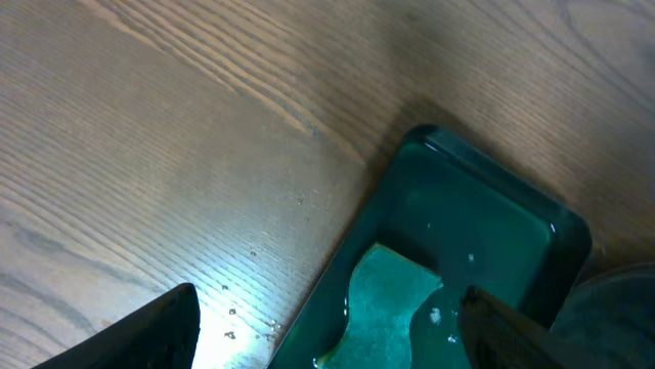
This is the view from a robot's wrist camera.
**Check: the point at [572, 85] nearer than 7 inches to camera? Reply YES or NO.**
NO

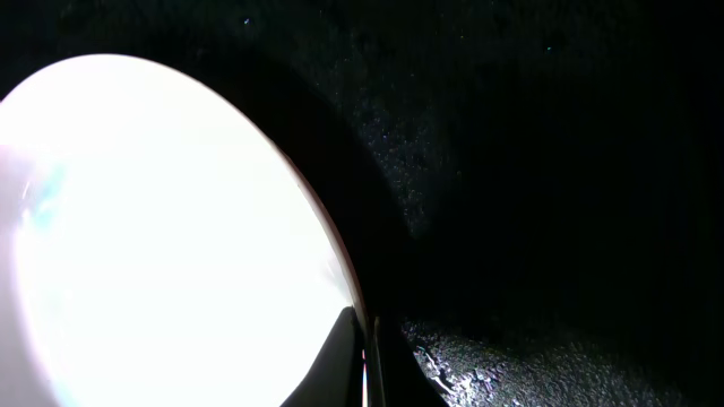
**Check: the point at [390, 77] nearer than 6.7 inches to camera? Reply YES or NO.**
YES

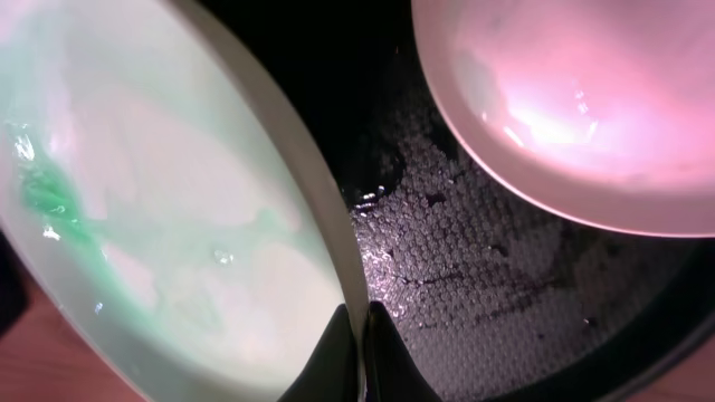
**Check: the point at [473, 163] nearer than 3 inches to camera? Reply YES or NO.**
NO

